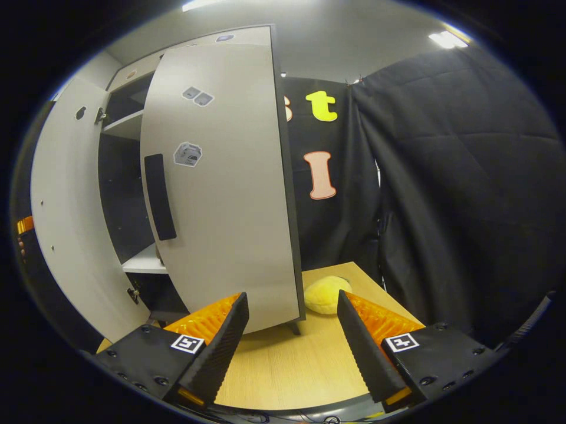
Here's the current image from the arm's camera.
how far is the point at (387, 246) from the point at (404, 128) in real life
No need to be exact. Around 710 mm.
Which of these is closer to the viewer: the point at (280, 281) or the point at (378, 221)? The point at (280, 281).
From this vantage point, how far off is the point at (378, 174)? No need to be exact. Around 968 mm.
